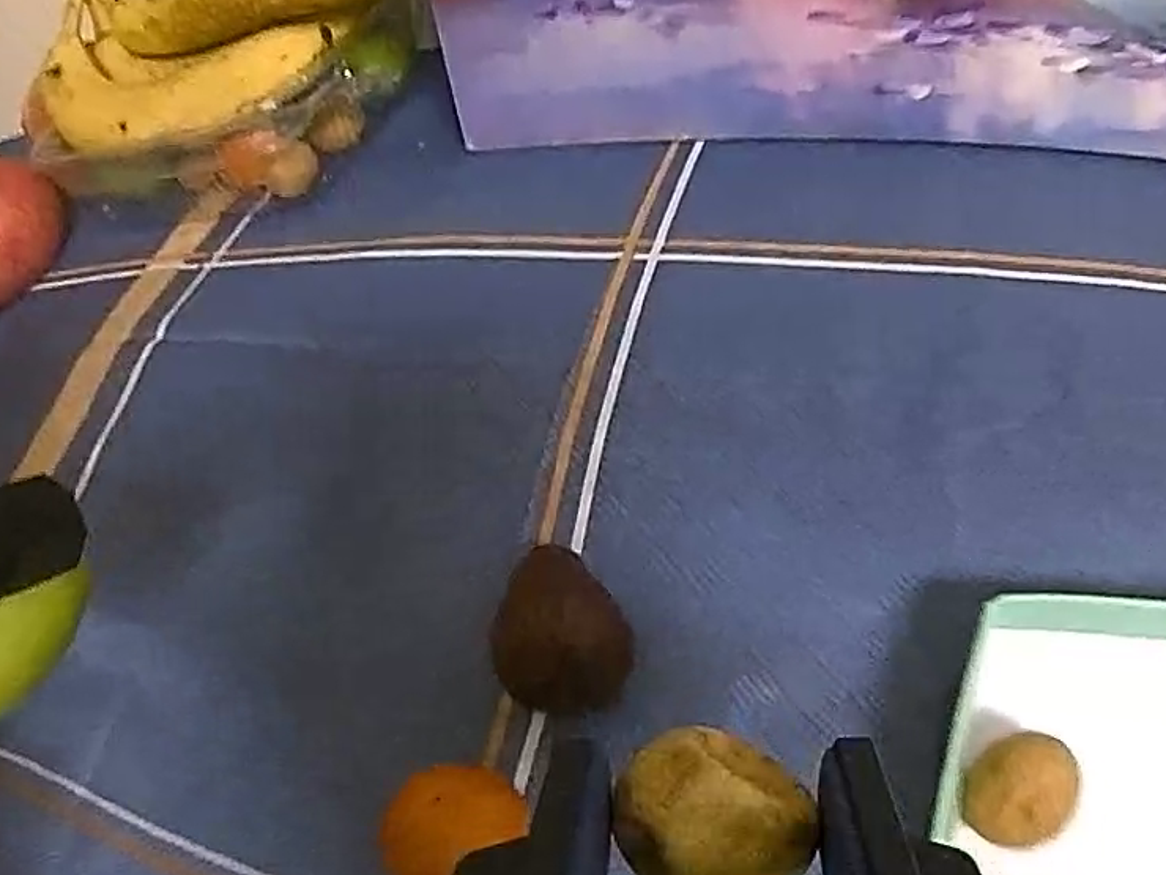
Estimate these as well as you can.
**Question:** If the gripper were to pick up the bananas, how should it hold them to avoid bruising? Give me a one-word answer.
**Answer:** Gently

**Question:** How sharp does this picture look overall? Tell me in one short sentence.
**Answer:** The picture is somewhat soft and grainy, but the main objects are still easy to make out.

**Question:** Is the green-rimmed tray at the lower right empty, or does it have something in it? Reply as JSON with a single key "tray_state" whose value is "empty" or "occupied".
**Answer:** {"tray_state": "occupied"}

**Question:** Teleop here, how wide is the dark brown fruit near x=561, y=631 so I can set the jaws? No need to be exact. Use a full sentence.
**Answer:** The width of the dark brown fruit near x=561, y=631 is 36 mm.

